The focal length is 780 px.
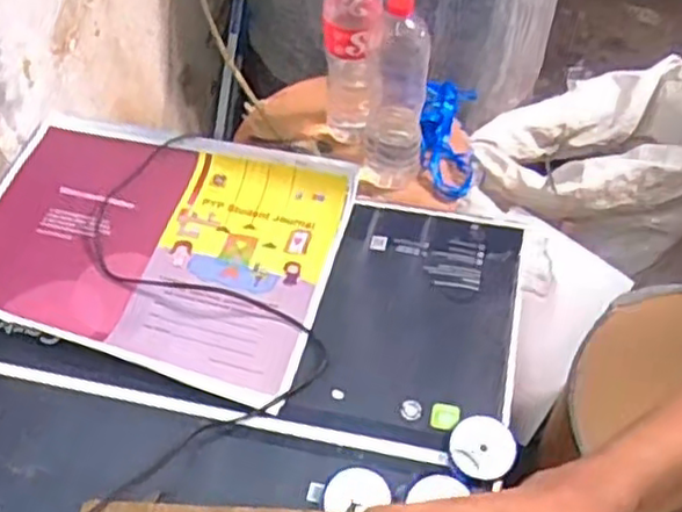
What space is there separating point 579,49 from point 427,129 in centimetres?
139.1

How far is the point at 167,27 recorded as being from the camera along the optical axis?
1334 millimetres

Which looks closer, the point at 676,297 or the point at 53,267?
the point at 53,267

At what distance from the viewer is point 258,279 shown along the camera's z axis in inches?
33.01

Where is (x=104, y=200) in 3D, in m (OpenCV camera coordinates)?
(-0.274, -0.065, 0.907)

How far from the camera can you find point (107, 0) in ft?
3.653

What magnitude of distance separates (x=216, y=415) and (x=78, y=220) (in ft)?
0.984

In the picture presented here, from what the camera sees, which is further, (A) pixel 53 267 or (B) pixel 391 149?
(B) pixel 391 149

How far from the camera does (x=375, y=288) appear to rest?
0.831 metres

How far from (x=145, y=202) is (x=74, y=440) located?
0.951ft

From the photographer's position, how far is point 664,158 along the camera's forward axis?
129.4 centimetres

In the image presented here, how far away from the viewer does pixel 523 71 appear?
147.9 centimetres

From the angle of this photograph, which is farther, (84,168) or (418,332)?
(84,168)

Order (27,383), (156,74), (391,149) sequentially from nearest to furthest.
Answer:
(27,383) → (391,149) → (156,74)

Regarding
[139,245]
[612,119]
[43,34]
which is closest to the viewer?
[139,245]

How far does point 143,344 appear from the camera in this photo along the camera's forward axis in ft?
2.601

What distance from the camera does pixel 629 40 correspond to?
2411 mm

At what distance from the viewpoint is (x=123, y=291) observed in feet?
2.723

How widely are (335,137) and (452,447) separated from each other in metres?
0.659

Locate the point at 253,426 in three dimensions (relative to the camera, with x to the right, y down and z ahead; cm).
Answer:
(-8.4, 16.4, 74.9)

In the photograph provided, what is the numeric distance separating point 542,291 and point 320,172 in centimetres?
46.0

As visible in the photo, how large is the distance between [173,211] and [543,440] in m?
0.737

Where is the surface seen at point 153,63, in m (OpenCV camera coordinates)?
(-0.312, -0.321, 1.300)
